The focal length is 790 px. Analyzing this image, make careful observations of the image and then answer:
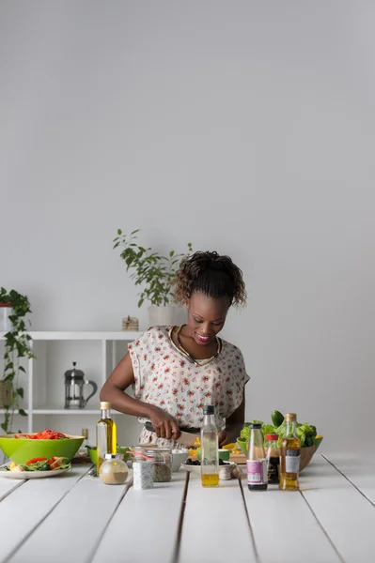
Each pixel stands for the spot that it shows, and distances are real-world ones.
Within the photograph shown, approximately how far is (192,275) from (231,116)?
2.05m

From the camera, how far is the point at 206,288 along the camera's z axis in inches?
106

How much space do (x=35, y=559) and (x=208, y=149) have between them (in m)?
3.44

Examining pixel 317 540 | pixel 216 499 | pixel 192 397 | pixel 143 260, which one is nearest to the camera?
pixel 317 540

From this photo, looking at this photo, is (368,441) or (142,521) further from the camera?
(368,441)

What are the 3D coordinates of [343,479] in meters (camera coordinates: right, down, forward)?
(0.43, 0.55, 2.17)

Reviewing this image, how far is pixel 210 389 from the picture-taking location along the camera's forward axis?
8.91 feet

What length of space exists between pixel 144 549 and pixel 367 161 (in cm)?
349

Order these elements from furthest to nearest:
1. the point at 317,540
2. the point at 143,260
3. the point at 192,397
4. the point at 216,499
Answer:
1. the point at 143,260
2. the point at 192,397
3. the point at 216,499
4. the point at 317,540

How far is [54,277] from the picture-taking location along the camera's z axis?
453 centimetres

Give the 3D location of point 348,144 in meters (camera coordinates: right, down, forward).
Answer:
(0.92, -0.79, 4.52)

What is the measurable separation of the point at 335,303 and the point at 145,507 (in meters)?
2.86

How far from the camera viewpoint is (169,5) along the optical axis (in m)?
4.62

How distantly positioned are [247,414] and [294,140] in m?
1.59

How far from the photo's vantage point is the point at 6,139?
4602 mm

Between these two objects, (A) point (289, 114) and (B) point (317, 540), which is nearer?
(B) point (317, 540)

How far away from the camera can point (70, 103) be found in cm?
459

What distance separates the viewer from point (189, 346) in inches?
111

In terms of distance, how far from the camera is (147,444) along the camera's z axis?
2441mm

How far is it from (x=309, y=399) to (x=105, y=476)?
8.28 ft

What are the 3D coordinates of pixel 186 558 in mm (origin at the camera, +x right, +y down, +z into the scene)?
(-2, 482, 1367)

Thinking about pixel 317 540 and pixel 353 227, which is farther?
pixel 353 227

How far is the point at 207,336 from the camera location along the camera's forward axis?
8.76 ft
